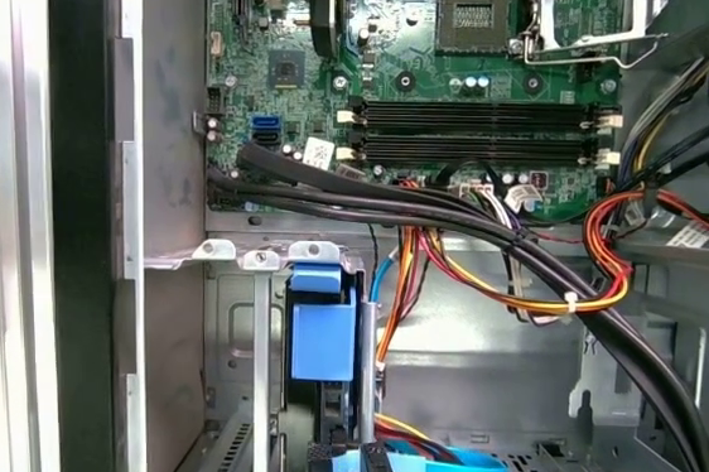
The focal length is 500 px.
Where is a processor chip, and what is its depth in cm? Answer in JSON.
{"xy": [473, 8], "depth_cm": 29.1}
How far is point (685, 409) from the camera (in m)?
0.196
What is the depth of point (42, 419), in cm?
35.0
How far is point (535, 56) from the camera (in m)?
0.290
